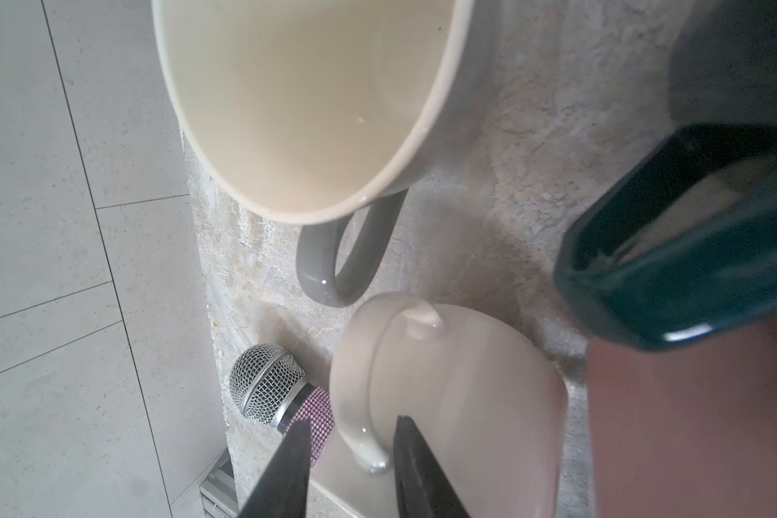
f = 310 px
Input: how much further does the gripper need to advance to be level with the microphone
Use centimeters.
Output: 8.7
Input: Which direction, left or right, aligns the end effector with the microphone?
Output: left
